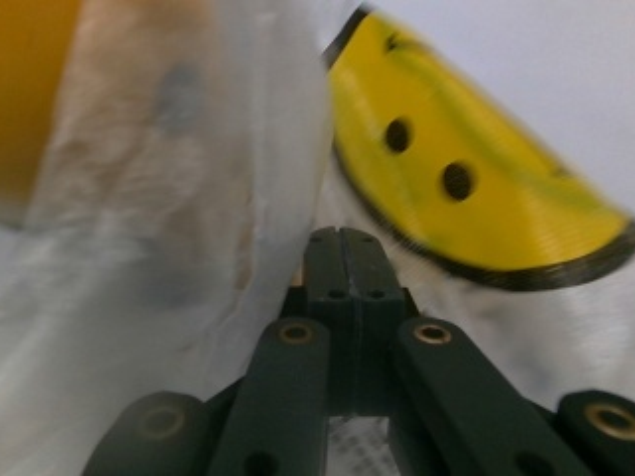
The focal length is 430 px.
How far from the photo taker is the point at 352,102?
163 mm

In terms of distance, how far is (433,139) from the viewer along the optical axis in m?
0.145

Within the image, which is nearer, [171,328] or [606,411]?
[606,411]

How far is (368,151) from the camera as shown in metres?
0.161

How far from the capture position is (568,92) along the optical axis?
0.197 m

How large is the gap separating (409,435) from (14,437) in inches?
5.95

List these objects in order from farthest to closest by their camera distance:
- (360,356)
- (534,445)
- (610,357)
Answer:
(610,357)
(360,356)
(534,445)

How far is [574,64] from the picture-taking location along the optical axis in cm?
20.5

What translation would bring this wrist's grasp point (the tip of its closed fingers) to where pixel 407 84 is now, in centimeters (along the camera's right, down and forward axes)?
(2.8, -6.1, 4.1)

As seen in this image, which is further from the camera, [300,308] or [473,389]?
[300,308]

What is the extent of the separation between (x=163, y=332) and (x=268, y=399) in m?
0.118

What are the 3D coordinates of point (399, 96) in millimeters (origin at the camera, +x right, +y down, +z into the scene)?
(29, -50, 152)

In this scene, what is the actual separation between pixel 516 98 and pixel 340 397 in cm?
17.2

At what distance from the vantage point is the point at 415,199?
0.507 feet

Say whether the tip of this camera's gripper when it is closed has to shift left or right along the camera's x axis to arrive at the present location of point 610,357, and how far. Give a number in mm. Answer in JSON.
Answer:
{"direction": "right", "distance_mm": 91}

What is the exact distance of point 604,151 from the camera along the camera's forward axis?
0.591ft

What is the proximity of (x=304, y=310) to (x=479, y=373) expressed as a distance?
36 millimetres

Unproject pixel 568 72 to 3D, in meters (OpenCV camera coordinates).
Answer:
(0.116, -0.077, 0.203)

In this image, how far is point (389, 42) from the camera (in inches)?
6.19

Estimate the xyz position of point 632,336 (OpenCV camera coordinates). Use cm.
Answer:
(10.1, 3.2, 14.2)

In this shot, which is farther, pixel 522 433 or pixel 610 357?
pixel 610 357

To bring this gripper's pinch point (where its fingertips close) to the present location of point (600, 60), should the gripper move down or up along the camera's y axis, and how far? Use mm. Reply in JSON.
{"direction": "up", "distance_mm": 89}

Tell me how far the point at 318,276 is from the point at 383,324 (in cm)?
1.7

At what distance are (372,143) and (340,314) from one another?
0.302ft

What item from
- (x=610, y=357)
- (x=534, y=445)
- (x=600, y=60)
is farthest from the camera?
(x=600, y=60)

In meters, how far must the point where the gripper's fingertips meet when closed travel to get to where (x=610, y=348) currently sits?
0.100

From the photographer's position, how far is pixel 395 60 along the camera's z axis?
155mm
